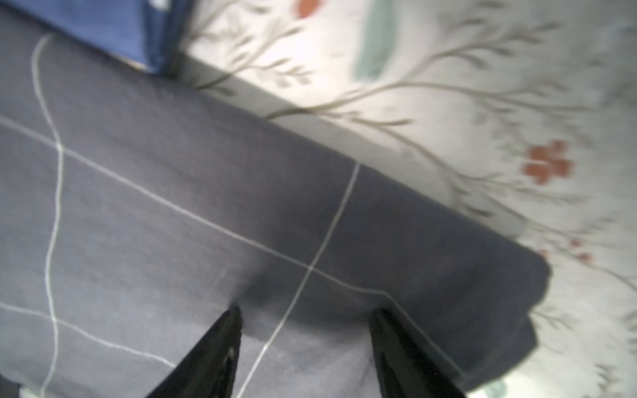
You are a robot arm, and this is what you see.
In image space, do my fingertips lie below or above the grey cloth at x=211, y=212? below
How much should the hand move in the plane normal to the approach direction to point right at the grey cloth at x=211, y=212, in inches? left by 1.5in, up by 1.8in
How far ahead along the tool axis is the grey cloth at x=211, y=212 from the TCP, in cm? about 0.8cm
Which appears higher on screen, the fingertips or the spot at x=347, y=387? the fingertips
